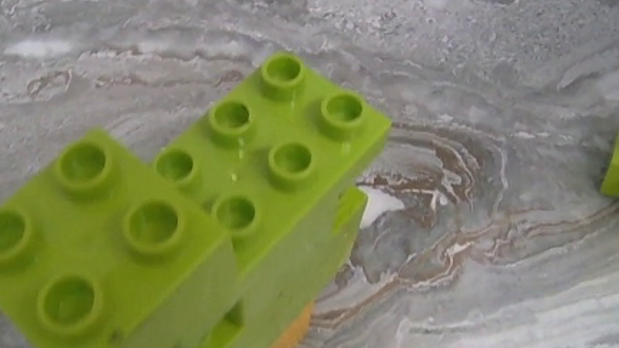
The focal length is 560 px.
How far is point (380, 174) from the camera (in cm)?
23.5
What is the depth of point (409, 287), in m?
0.21
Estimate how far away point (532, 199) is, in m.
0.23
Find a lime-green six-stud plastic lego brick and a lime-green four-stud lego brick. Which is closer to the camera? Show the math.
Lime-green six-stud plastic lego brick: at (272, 161), depth ~ 10.7 cm
Lime-green four-stud lego brick: at (103, 262), depth ~ 8.3 cm
Depths: 8.3 < 10.7
Closer: lime-green four-stud lego brick
